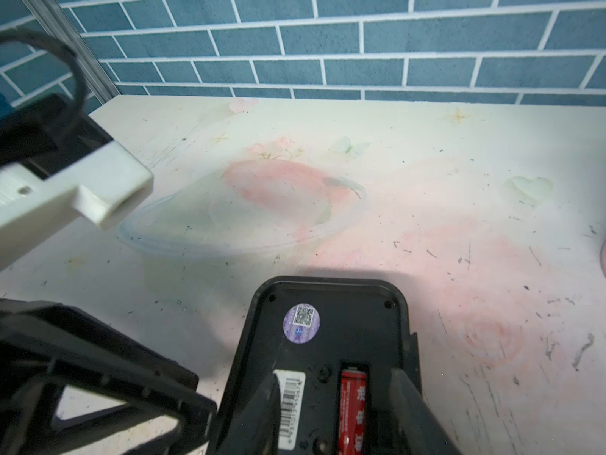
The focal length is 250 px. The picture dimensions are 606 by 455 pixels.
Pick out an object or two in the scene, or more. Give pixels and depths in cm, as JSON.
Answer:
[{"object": "back panel", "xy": [326, 334], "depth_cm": 15.0}, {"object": "battery", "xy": [352, 413], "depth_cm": 12.3}, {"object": "barcode label", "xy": [289, 406], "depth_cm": 13.0}, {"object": "round QR sticker", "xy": [302, 321], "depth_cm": 15.7}]

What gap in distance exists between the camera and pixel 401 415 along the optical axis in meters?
0.07

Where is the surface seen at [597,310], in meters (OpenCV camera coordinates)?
(0.204, 0.053, 0.155)

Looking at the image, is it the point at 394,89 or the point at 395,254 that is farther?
the point at 394,89

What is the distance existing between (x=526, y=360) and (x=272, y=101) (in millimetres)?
451

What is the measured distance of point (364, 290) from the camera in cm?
16.3

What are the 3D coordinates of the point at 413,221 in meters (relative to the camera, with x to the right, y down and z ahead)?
(0.106, -0.005, 0.233)

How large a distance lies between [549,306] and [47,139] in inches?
11.54

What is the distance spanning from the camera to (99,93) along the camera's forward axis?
1.976ft

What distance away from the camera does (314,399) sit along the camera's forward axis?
0.13 meters

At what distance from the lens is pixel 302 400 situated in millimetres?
131

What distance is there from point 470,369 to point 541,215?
154 mm

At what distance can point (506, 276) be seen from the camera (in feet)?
0.60

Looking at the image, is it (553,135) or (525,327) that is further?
(553,135)

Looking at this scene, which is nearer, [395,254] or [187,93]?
[395,254]

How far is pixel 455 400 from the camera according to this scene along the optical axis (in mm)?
143

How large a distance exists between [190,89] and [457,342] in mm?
613

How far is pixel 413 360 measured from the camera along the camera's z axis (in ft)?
0.43
